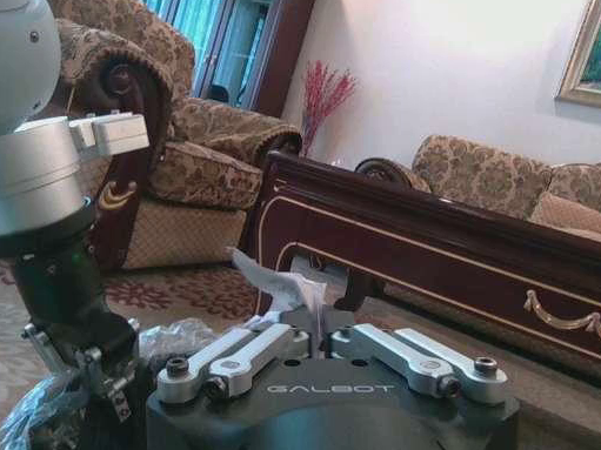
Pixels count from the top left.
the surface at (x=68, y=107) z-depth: 41.0 inches
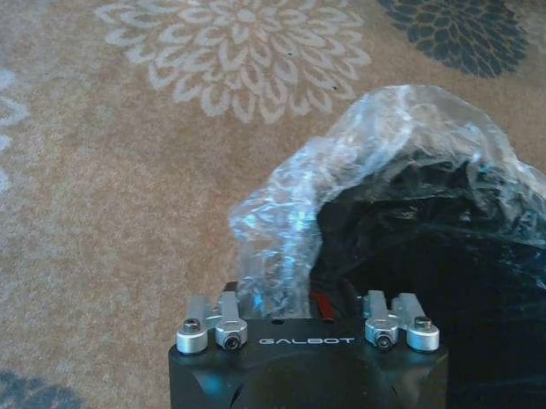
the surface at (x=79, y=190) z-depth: 16.1 inches
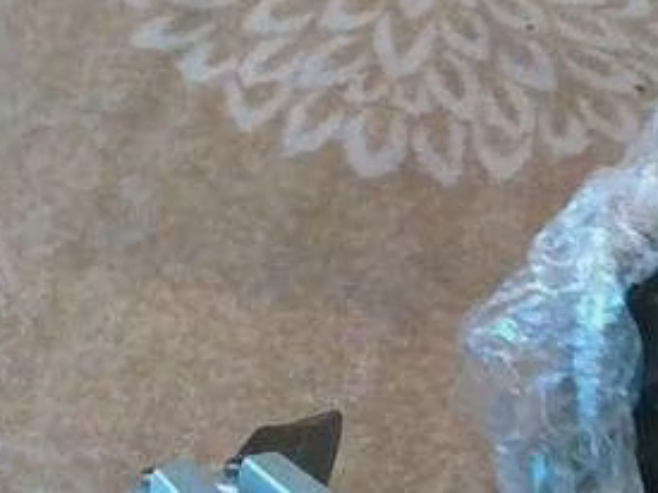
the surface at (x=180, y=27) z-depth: 26.3 inches
